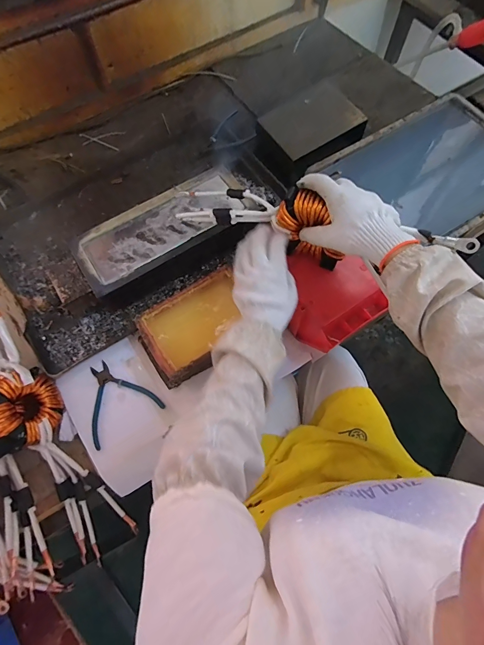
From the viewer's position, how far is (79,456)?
57.9 centimetres

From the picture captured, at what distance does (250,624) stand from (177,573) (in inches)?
2.85

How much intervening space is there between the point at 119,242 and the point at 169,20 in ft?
2.12

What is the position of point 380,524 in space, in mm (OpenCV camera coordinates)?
(96, 140, 239)

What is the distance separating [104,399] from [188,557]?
414mm

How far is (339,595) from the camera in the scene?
20.3 centimetres

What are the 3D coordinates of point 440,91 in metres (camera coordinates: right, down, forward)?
(0.678, -0.789, 1.175)

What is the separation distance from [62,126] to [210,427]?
88.6 centimetres

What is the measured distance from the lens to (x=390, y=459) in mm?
552

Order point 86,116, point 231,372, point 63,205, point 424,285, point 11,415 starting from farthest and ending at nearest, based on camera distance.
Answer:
point 86,116 → point 63,205 → point 11,415 → point 231,372 → point 424,285

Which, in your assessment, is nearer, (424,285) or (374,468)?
(424,285)

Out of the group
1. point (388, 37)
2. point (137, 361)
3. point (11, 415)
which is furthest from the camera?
point (388, 37)

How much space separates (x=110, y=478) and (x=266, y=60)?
3.662 feet

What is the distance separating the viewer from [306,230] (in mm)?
487

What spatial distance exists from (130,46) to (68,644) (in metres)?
1.25

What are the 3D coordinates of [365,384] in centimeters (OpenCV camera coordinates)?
(24.0, 12.1, 67.3)

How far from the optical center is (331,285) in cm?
57.2

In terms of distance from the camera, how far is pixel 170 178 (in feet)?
2.58

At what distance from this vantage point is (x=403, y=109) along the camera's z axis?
0.88 meters

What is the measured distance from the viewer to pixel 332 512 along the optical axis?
0.867ft

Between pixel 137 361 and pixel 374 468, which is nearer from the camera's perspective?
pixel 374 468

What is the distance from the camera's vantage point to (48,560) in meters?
0.50

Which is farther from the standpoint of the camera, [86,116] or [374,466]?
[86,116]
